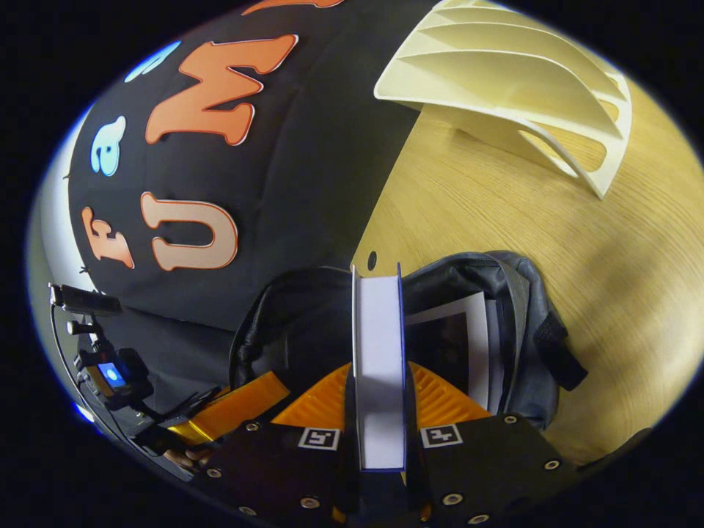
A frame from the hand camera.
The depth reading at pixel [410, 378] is 11.7 cm.
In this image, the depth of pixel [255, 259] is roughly 66.9 cm.
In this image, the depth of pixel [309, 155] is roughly 48.9 cm.
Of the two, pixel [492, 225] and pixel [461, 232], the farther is pixel [461, 232].
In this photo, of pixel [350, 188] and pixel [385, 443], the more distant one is pixel [350, 188].
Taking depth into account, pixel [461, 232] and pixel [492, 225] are 6.2 cm apart.
